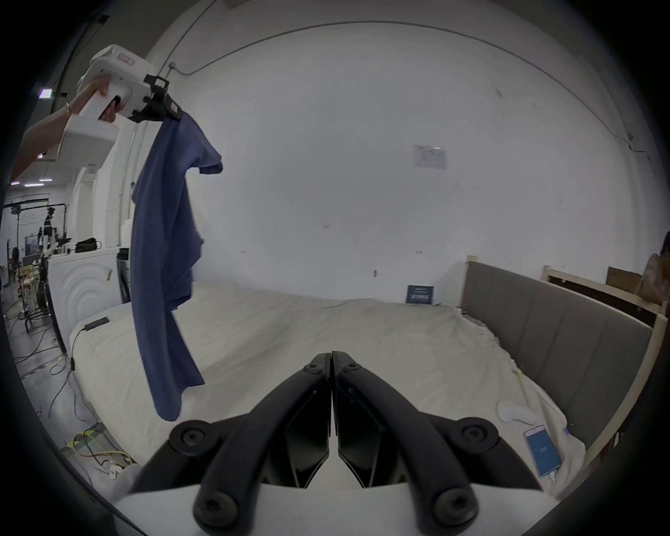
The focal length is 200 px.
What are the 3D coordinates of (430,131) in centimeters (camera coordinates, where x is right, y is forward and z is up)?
(64.0, 103.0, 92.9)

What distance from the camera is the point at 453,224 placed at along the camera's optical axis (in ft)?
3.650

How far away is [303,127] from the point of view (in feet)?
3.870

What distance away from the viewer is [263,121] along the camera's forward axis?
1.220 metres

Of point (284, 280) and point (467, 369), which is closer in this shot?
point (467, 369)

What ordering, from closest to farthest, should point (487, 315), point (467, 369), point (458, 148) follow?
point (467, 369)
point (487, 315)
point (458, 148)

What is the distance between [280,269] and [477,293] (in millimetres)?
1247

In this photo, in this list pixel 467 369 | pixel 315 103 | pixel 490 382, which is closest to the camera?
pixel 490 382

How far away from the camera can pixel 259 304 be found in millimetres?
1049

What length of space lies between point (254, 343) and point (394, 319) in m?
0.647

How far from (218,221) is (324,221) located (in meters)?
0.898

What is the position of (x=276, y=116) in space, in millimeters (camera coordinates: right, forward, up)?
(-450, 1195, 1171)

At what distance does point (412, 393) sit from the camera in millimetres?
438

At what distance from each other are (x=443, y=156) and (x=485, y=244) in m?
0.652

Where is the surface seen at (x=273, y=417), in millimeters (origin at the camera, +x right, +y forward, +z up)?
(-20, 51, -49)

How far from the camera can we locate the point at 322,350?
656 mm

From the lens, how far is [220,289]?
1253 millimetres

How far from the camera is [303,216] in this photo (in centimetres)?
128.4

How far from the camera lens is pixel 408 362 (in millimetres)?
578

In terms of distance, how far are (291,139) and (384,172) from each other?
70.3 centimetres

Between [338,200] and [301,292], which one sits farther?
[301,292]

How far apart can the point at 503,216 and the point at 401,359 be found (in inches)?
48.61

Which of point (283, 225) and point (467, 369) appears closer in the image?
point (467, 369)
